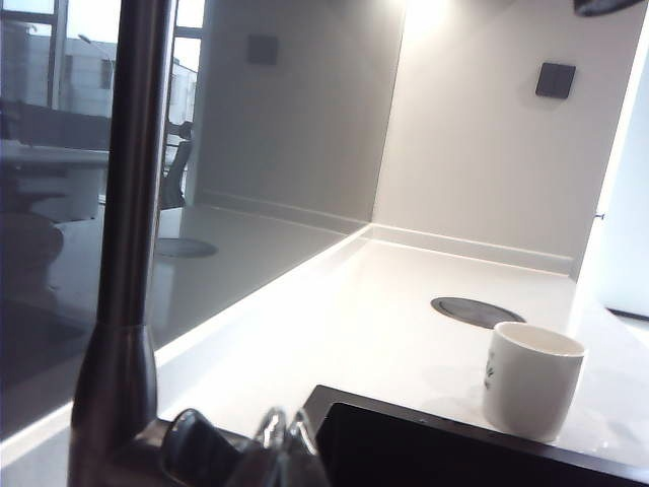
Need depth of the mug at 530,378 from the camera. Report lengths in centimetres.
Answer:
43.7 centimetres
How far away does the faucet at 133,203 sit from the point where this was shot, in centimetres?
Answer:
21.2 centimetres
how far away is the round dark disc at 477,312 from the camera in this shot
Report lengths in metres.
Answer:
0.838 metres
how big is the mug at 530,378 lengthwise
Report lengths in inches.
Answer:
4.7 inches
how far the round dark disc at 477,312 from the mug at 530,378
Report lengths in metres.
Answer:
0.408 metres
